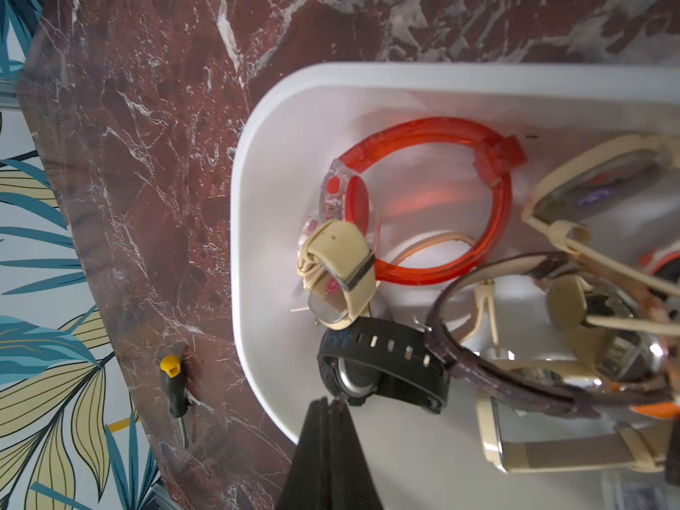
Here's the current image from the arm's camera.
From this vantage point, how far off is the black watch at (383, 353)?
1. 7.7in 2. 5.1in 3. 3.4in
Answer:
2
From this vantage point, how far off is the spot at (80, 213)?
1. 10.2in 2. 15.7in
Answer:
2
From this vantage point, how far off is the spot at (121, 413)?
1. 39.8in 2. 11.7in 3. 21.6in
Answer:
3
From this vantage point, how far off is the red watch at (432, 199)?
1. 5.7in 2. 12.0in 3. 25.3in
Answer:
1
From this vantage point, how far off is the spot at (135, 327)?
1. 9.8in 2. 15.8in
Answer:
2
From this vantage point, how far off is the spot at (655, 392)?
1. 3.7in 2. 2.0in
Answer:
1
